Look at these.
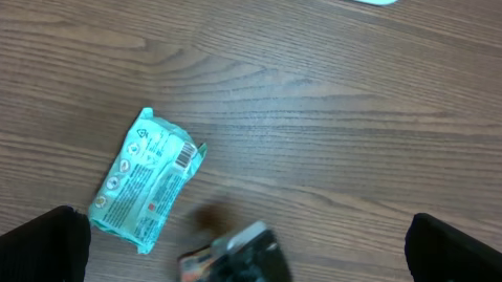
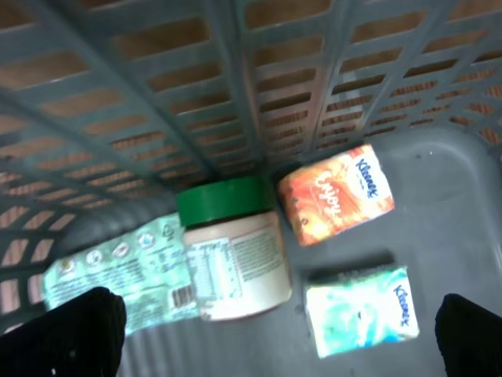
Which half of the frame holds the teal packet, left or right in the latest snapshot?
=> Right
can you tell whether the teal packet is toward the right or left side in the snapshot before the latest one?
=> Left
